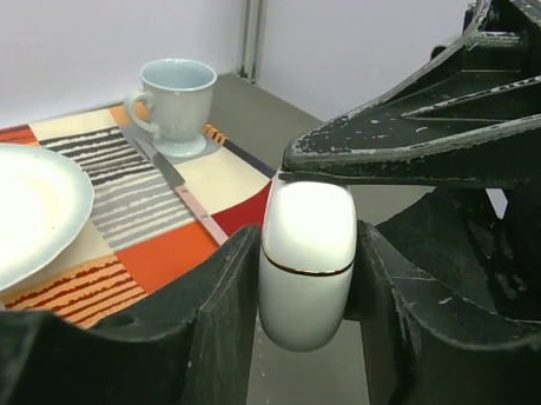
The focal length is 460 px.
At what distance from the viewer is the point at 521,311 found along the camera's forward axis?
13.9 centimetres

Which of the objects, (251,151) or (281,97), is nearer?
(251,151)

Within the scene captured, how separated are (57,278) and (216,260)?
0.333 m

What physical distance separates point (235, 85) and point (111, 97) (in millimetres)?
189

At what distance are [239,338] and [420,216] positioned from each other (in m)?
0.091

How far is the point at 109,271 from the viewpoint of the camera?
0.410 metres

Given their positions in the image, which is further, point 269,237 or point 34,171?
point 34,171

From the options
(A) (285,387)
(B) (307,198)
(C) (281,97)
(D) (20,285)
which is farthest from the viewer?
(C) (281,97)

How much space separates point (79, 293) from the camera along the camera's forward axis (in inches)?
15.25

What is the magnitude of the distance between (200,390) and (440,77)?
114 mm

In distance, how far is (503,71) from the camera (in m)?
0.143

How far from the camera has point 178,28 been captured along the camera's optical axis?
70.0 centimetres

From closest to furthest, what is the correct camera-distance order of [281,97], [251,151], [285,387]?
[285,387], [251,151], [281,97]

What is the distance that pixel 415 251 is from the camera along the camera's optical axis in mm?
157

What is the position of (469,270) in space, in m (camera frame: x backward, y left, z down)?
(-0.150, -0.066, 0.023)

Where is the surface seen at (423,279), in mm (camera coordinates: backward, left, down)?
(-98, -33, 17)

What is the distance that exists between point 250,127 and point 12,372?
2.025 feet

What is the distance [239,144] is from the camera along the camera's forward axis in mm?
601

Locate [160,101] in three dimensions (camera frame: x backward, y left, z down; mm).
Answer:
(-506, 119, -111)

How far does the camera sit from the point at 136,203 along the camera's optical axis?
0.484 metres

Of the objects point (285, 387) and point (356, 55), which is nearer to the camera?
point (285, 387)

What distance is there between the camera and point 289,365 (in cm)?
35.9

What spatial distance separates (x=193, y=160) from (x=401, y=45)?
32.2 cm
